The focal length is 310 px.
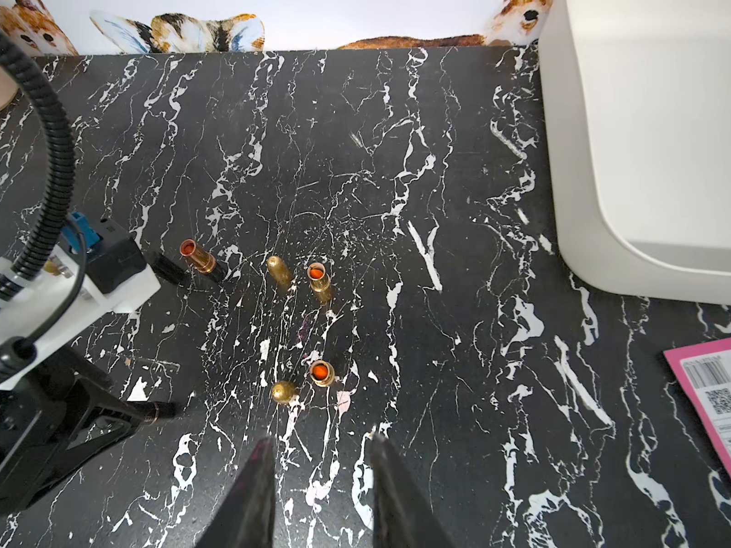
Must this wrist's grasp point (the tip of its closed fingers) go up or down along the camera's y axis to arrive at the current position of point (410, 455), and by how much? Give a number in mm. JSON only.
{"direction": "down", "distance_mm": 95}

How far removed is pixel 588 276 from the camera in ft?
1.008

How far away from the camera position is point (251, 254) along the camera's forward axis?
33.9 centimetres

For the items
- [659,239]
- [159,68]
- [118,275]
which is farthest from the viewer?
[159,68]

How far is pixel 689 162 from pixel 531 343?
0.838ft

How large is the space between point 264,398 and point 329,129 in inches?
12.37

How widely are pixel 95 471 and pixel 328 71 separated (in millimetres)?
520

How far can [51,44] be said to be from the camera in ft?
1.598

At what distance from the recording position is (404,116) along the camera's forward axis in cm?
40.5

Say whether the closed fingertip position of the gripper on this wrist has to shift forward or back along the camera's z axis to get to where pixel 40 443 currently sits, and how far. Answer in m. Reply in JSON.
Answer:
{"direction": "forward", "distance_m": 0.035}

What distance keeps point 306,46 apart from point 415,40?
166mm

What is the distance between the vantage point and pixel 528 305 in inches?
12.61

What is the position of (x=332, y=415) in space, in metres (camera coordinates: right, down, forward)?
(-0.032, 0.122, 0.282)

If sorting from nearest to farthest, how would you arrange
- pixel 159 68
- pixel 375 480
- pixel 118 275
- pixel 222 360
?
pixel 375 480, pixel 118 275, pixel 222 360, pixel 159 68

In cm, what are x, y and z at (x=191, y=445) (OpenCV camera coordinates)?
(-16.5, 15.1, 27.0)

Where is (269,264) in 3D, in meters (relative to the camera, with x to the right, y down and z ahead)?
(-0.097, -0.009, 0.296)

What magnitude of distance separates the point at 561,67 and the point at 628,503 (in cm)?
37.2

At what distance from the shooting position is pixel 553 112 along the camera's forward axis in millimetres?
359

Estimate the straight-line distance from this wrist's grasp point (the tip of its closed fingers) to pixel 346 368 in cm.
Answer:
20.6

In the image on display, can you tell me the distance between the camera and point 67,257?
14.2 cm

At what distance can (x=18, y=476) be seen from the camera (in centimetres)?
12.4

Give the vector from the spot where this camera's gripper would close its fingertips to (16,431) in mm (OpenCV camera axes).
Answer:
(-150, 17, 28)

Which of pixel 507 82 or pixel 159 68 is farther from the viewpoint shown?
pixel 159 68

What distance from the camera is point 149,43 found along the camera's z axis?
481 millimetres

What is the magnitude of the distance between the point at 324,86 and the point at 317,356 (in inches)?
13.56

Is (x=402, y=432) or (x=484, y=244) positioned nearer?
(x=402, y=432)

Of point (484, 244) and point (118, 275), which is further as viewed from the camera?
point (484, 244)
